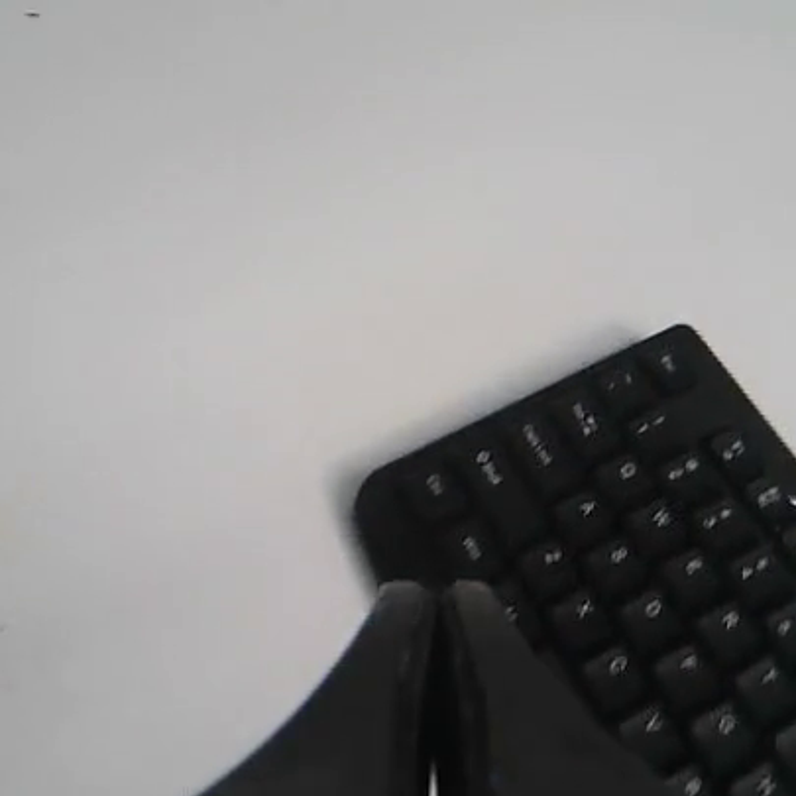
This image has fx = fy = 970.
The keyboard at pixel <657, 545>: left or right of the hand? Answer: Confirmed: right.
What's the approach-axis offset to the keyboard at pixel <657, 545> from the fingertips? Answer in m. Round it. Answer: 0.18 meters in the pointing direction.
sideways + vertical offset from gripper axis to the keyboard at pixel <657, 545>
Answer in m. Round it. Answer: Shift 0.07 meters to the right and 0.07 meters down.
